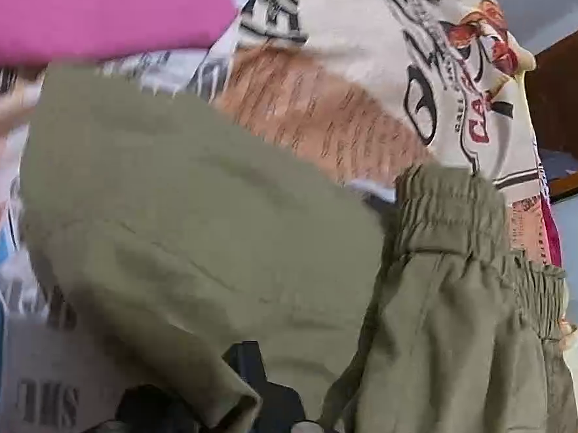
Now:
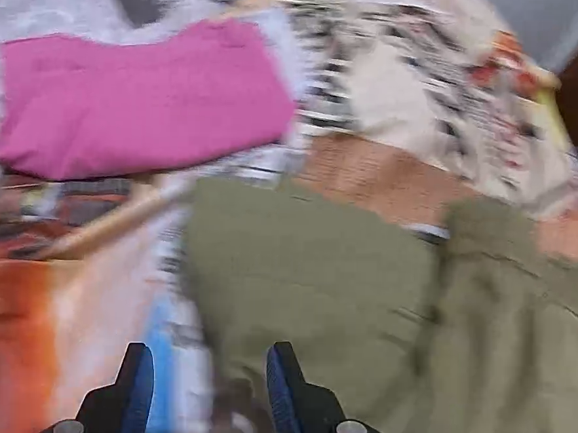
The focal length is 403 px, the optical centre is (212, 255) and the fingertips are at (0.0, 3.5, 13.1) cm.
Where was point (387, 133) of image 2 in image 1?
[339, 60]
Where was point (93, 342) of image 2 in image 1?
out of view
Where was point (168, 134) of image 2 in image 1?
[67, 25]
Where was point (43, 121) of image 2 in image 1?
out of view
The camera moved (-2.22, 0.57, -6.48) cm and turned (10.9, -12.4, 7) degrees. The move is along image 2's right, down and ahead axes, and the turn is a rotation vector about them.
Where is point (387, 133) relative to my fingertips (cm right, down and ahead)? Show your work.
In image 1: (339, 60)
Lens distortion: too large to triangulate
Estimated depth ≈ 28.2 cm
Right of the camera ≈ 13.6 cm
Down from the camera ≈ -9.4 cm
From the fingertips = (right, down, depth) − fingertips = (13.6, -9.4, 28.2) − (0.0, 3.5, 13.1) = (13.6, -12.9, 15.1) cm
Is that point where the fingertips would close? no
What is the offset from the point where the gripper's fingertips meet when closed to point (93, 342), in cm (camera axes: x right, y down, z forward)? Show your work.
In image 1: out of view, so can't triangulate
Estimated depth ≈ 23.3 cm
Right of the camera ≈ -7.2 cm
Down from the camera ≈ 5.3 cm
From the fingertips = (right, down, depth) − fingertips = (-7.2, 5.3, 23.3) − (0.0, 3.5, 13.1) = (-7.2, 1.8, 10.2) cm
Is that point where the fingertips would close? no
